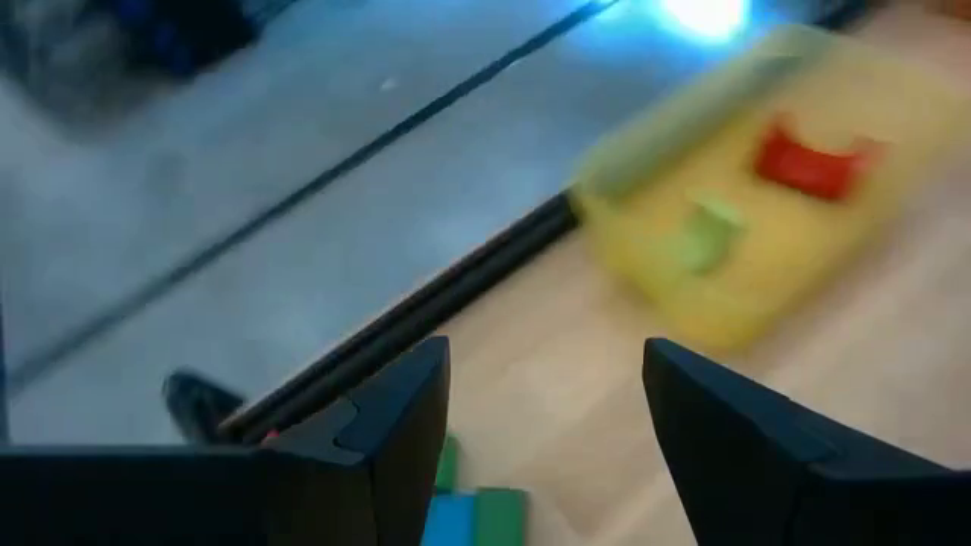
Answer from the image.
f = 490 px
(1) After going 310 millimeters forward, am I still short of the yellow tray located at 729,228?
A: Yes B: No
Solution: B
(2) Please say whether the yellow tray located at 729,228 lies to the right of the robot's hand.
A: No B: Yes
Solution: B
